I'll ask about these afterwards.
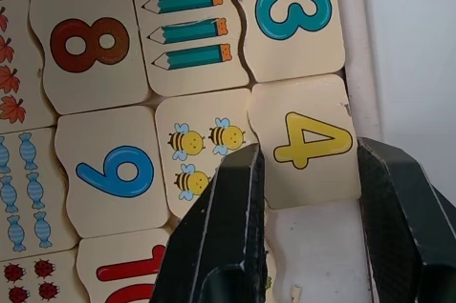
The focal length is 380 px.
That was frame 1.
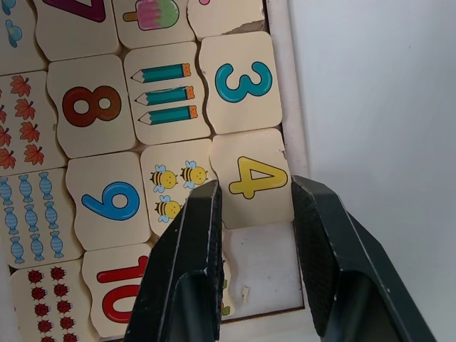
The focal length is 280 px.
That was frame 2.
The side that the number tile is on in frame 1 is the left.
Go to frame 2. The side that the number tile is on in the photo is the left.
